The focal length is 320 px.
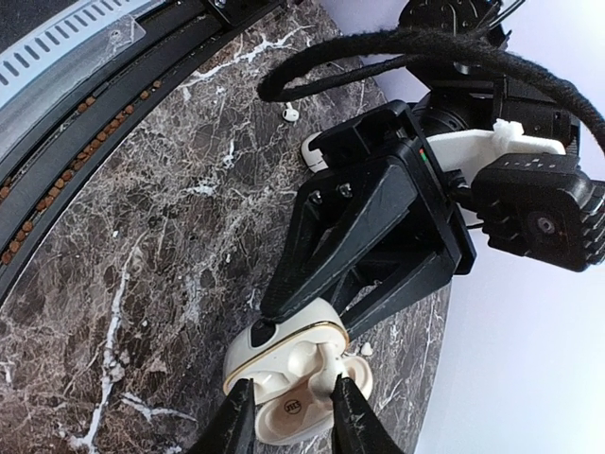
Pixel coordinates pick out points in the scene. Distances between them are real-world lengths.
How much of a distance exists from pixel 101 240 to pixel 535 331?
77.3cm

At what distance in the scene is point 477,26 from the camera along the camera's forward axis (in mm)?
159

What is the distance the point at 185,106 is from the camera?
0.893 feet

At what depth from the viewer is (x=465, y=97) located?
18.9 cm

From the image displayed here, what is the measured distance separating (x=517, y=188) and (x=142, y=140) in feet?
0.838

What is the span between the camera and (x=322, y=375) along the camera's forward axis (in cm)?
10.7

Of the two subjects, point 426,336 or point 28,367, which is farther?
point 426,336

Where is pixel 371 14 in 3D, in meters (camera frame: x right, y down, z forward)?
(0.142, -0.384, 0.486)

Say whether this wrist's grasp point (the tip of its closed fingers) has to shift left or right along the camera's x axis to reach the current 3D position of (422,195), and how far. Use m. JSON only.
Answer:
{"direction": "right", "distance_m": 0.055}

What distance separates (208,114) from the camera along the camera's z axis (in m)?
0.290

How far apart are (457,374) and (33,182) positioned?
0.780m

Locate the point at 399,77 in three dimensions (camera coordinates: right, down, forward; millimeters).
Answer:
(209, -297, 569)

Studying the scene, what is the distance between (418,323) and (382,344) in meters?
0.142

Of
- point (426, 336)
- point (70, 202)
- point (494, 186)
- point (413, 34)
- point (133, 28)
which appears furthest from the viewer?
point (426, 336)

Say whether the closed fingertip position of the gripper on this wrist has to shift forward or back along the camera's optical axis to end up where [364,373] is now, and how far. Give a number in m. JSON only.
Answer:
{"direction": "forward", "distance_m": 0.019}

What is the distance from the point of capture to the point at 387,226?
12.5 centimetres

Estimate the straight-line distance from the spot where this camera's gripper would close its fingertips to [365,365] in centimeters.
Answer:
3.5

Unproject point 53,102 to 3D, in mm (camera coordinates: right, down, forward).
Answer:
(-178, -93, 183)

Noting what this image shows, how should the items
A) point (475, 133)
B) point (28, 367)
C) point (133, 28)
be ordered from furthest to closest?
point (133, 28) → point (28, 367) → point (475, 133)

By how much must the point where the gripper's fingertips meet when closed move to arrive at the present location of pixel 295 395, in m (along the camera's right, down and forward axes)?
(0.000, 0.013, 0.021)

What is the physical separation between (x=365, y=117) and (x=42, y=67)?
0.239 meters

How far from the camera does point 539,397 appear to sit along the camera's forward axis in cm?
45.1

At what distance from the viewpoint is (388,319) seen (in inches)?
18.91

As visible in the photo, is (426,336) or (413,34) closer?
(413,34)

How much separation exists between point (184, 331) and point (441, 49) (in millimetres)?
255

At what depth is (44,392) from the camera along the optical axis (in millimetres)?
157

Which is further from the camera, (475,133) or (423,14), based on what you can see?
(423,14)
